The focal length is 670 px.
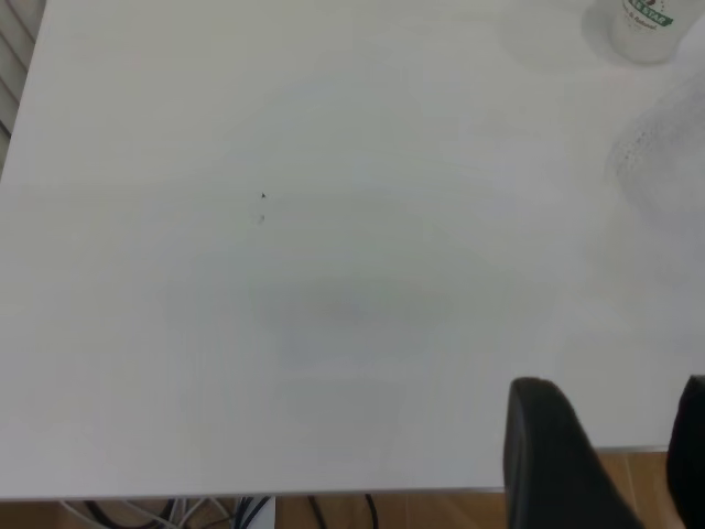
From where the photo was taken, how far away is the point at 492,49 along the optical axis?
0.62 meters

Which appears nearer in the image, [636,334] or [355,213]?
[636,334]

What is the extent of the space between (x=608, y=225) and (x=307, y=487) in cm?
30.9

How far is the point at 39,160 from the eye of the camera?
574mm

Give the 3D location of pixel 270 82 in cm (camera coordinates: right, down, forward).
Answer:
(-8.1, -17.2, 60.9)

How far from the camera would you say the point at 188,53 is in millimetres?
624

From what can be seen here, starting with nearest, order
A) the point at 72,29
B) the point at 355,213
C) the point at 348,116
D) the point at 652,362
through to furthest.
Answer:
the point at 652,362 < the point at 355,213 < the point at 348,116 < the point at 72,29

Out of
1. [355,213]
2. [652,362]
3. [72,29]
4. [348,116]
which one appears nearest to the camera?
[652,362]

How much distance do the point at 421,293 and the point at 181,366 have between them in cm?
18.7

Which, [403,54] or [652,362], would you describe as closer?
[652,362]

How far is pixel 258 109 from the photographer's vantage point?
596 millimetres

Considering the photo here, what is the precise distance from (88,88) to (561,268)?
43.7cm

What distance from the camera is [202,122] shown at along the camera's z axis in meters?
0.59

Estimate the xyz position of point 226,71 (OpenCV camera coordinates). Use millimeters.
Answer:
(-121, -183, 615)

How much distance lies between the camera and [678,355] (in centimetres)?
49.6

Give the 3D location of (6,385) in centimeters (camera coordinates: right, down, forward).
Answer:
(-25.5, 8.1, 49.1)

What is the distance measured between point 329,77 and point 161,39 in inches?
6.44

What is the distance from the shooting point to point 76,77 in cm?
61.3

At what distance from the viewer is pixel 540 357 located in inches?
19.55

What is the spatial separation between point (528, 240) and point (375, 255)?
0.12 metres

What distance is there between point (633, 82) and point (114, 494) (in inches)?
21.20

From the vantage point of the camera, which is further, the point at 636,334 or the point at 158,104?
the point at 158,104

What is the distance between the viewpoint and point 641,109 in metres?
0.59
